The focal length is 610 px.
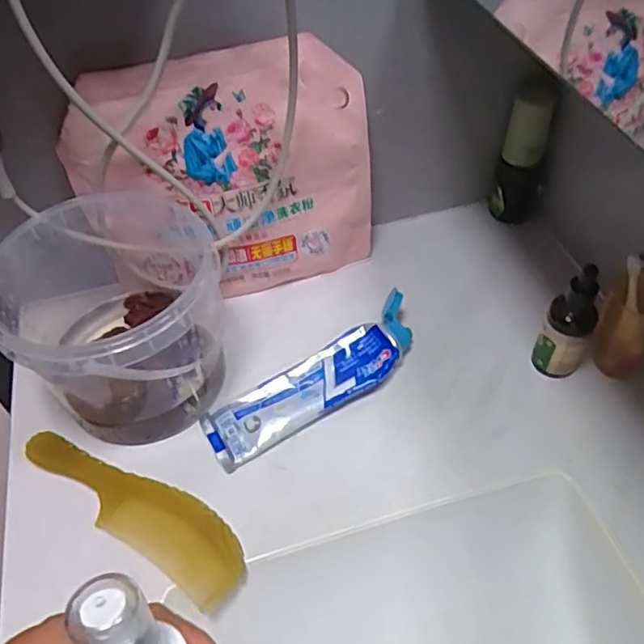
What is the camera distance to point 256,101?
48.0cm

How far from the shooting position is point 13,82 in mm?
441

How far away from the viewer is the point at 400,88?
535 millimetres

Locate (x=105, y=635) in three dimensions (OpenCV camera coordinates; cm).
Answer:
(-7.5, 10.8, 21.0)

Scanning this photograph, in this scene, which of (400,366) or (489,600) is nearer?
(489,600)

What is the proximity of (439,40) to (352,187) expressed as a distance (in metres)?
0.14

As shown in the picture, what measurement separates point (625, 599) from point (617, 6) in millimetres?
478

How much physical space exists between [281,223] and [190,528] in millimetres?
265

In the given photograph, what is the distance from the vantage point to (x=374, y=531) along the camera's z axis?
17.54 inches

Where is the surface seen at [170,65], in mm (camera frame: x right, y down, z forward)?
(-109, -184, 437)

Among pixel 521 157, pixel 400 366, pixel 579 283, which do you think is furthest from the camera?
pixel 521 157

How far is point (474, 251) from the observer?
635mm

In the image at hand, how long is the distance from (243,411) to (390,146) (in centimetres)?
28.7

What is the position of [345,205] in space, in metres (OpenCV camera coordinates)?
(0.021, -0.108, 0.564)

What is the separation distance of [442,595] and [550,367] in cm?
20.0

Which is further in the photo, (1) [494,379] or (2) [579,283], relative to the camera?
(1) [494,379]

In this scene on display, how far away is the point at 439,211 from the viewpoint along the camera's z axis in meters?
0.65

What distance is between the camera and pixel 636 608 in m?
0.45

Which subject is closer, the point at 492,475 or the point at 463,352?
the point at 492,475

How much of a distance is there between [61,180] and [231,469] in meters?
0.29

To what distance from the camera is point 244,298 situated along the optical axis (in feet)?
1.96

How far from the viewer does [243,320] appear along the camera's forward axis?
581mm

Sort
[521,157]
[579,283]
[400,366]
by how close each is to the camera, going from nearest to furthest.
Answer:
[579,283] < [400,366] < [521,157]
